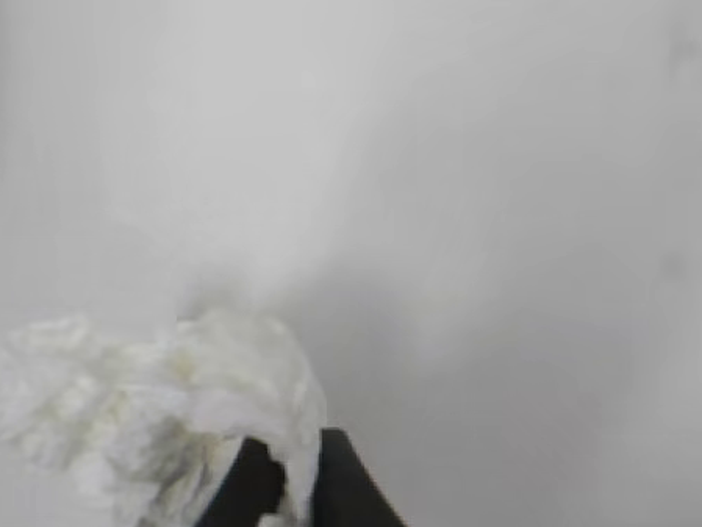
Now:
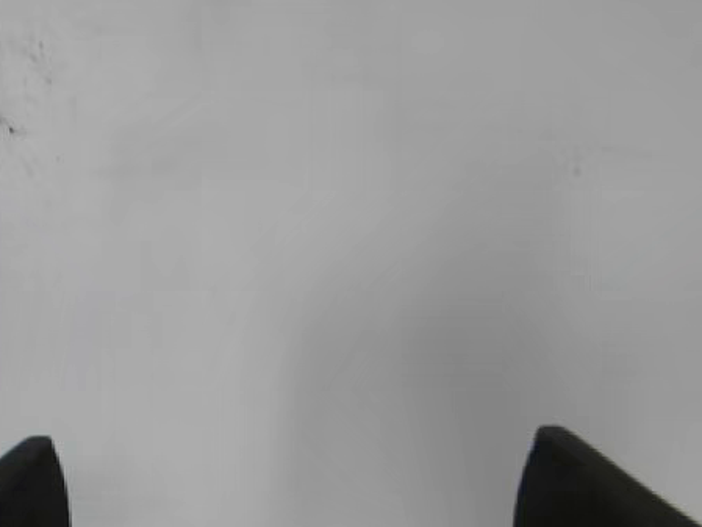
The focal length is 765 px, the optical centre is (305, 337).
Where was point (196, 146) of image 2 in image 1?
out of view
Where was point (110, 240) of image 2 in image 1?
out of view
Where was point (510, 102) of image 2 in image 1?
out of view
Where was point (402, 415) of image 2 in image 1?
out of view
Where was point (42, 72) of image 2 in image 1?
out of view
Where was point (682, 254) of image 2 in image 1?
out of view
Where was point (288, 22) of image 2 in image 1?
out of view
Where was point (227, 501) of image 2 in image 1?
out of view
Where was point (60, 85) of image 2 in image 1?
out of view
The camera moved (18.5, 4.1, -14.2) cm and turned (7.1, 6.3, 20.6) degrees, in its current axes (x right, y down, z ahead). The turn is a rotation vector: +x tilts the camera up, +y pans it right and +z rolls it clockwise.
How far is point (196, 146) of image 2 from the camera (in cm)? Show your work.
Match in image 1: out of view, so can't triangulate
Estimated depth ≈ 31.3 cm
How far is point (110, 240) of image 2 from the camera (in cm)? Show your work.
Match in image 1: out of view, so can't triangulate
Estimated depth ≈ 31.7 cm
